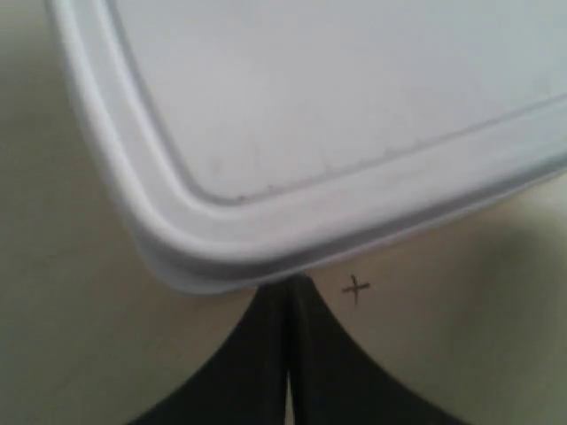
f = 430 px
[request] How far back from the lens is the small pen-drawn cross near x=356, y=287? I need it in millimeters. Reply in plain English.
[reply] The small pen-drawn cross near x=356, y=287 lies at roughly 148 mm from the camera.
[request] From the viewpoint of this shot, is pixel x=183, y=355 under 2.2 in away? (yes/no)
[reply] No.
